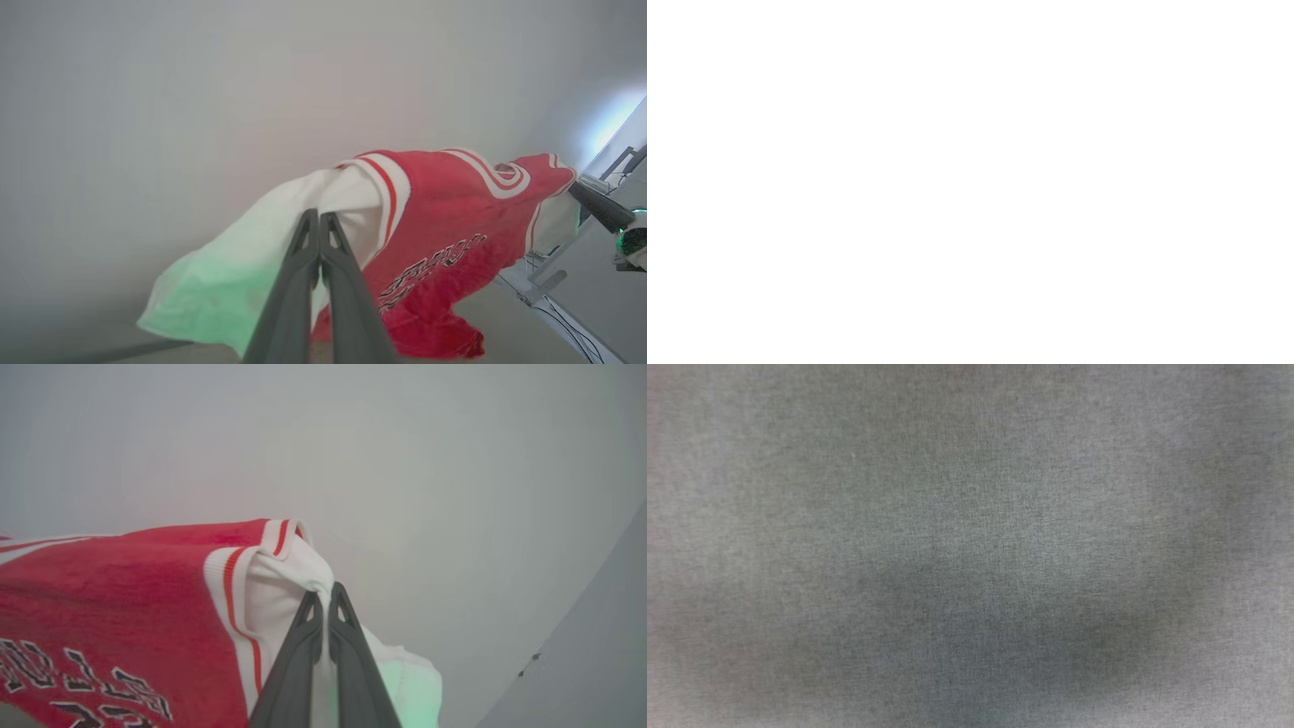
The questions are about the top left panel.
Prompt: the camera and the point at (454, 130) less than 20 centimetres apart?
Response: No.

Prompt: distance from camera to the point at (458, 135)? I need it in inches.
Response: Approximately 16.9 inches.

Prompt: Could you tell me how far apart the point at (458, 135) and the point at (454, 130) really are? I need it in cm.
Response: approx 2.0 centimetres

